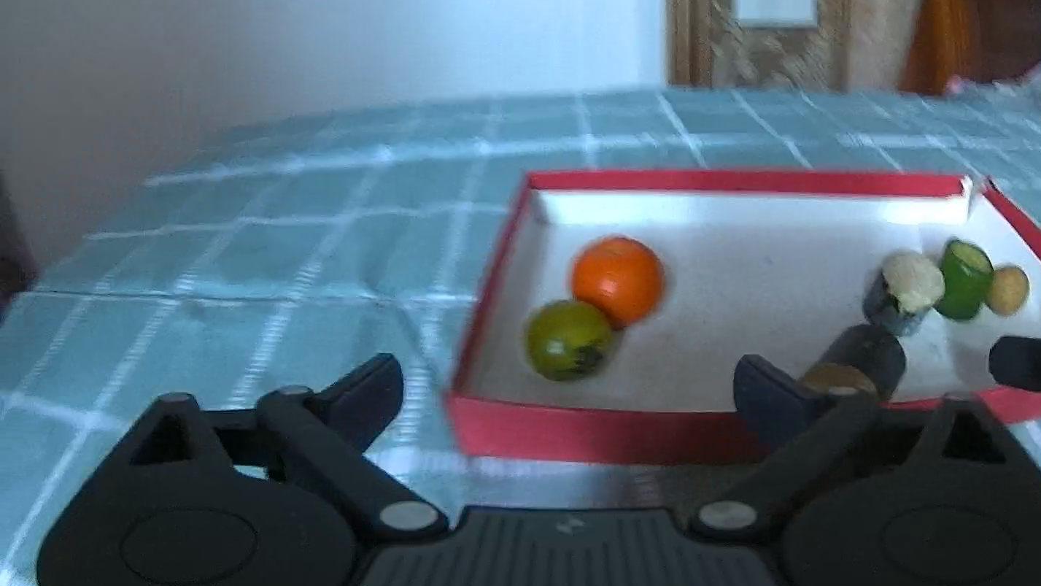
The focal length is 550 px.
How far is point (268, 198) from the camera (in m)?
0.404
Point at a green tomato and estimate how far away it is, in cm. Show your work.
Location: (567, 339)
Endpoints: (526, 343), (613, 337)
Size in pixels = √((613 − 526)² + (343 − 337)²) = 87 px
Actual size ≈ 3.5 cm
Depth = focal length × actual size ÷ size in pixels = 550 × 3.5 ÷ 87 = 22.1 cm
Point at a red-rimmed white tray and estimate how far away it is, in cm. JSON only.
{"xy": [606, 432], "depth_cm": 17.3}
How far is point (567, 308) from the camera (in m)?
0.215
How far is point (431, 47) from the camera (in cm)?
80.7
